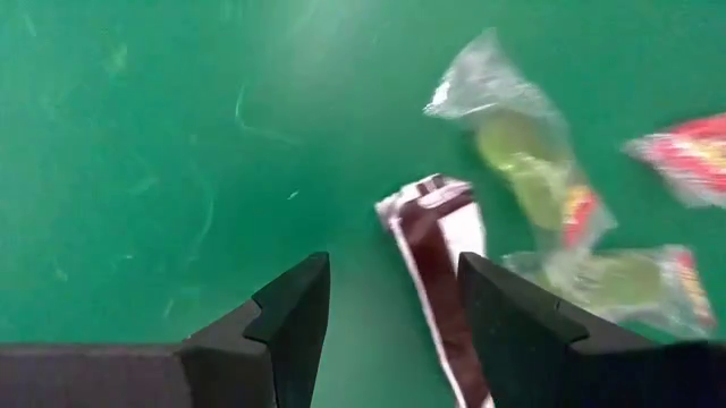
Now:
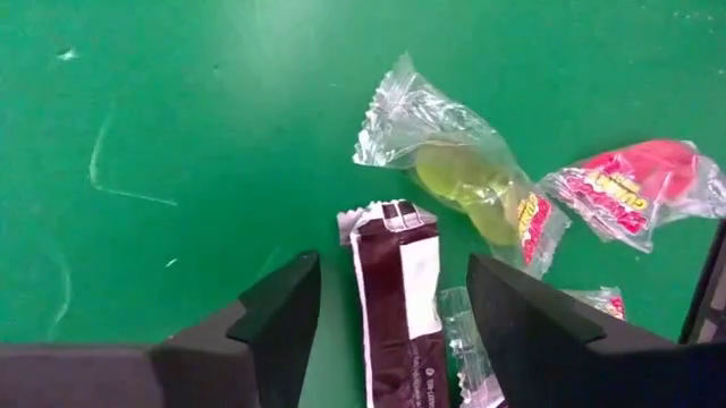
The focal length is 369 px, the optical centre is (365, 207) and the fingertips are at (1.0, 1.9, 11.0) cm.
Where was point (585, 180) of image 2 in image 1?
[674, 145]
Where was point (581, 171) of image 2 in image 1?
[668, 137]
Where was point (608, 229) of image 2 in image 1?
[695, 190]
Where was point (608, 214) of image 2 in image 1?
[698, 176]
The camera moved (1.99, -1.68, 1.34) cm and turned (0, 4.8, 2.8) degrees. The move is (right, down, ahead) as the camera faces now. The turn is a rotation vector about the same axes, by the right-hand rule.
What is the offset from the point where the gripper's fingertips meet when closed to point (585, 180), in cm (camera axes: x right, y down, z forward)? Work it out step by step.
Match in image 1: (674, 145)
Lens distortion: small
With the camera's turn undone = (674, 145) rotated by (0, -4.8, -2.8) degrees = (622, 135)
Disparity in y = 135 - 180 = -45 px
Pixels from centre = 135 - 207 = -72 px
Depth = (focal length * move down - pixels from centre * move ahead) / disparity = (369 * (-1.68) - (-72) * 1.34) / (-45) = (-619.92 - (-96.48)) / (-45) = -523.44 / (-45) = 11.6 cm
Right of the camera = (x - centre x) * depth / focal length = (585 - 365) * 11.6 / 369 = 6.9 cm
Down from the camera = (y - centre y) * depth / focal length = (180 - 207) * 11.6 / 369 = -0.8 cm
From the fingertips = (right, down, depth) - fingertips = (6.9, -0.8, 11.6) - (1.0, 1.9, 11.0) = (5.9, -2.7, 0.6) cm
Would closing now pinch that exact spot? no
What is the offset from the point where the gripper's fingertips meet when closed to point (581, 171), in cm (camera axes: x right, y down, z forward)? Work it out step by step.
Match in image 1: (668, 137)
Lens distortion: small
With the camera's turn undone = (668, 137) rotated by (0, -4.8, -2.8) degrees = (616, 128)
Disparity in y = 128 - 171 = -43 px
Pixels from centre = 128 - 207 = -79 px
Depth = (focal length * move down - pixels from centre * move ahead) / disparity = (369 * (-1.68) - (-79) * 1.34) / (-43) = (-619.92 - (-105.86)) / (-43) = -514.06 / (-43) = 12.0 cm
Right of the camera = (x - centre x) * depth / focal length = (581 - 365) * 12.0 / 369 = 7.0 cm
Down from the camera = (y - centre y) * depth / focal length = (171 - 207) * 12.0 / 369 = -1.2 cm
From the fingertips = (right, down, depth) - fingertips = (7.0, -1.2, 12.0) - (1.0, 1.9, 11.0) = (6.0, -3.1, 1.0) cm
Would closing now pinch that exact spot? no
